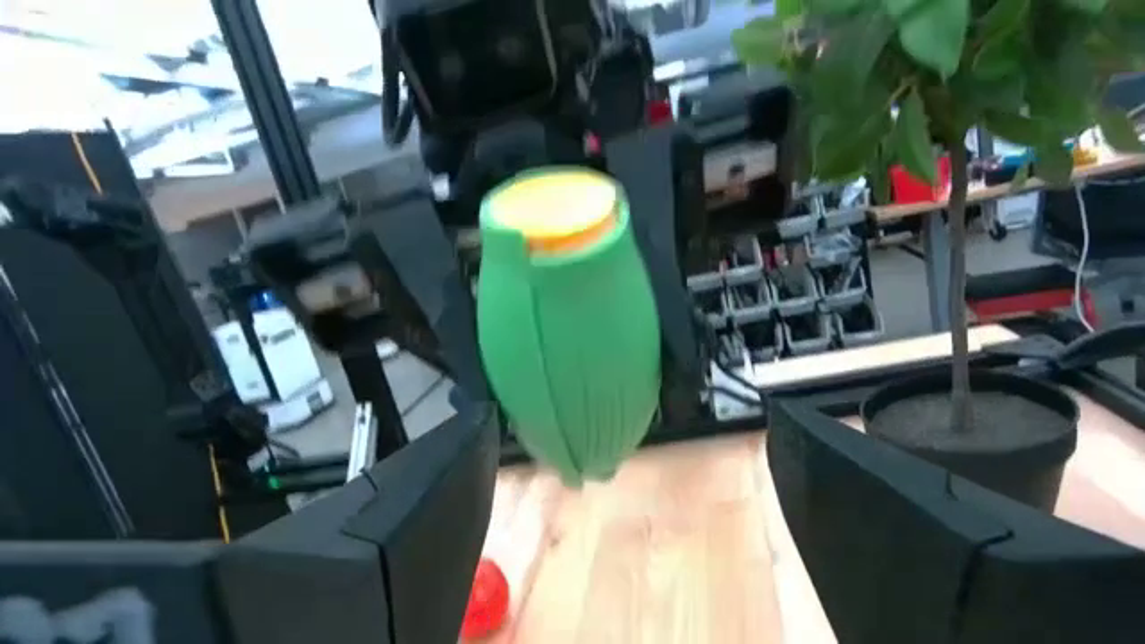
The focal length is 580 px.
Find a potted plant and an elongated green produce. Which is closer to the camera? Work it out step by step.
Potted plant: at (881, 56), depth ≈ 23.9 cm
Elongated green produce: at (566, 303), depth ≈ 11.7 cm
Compare the depths: 11.7 < 23.9
Answer: elongated green produce
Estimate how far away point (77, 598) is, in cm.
3.5
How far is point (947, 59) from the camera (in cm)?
21.3
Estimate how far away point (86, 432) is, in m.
1.747
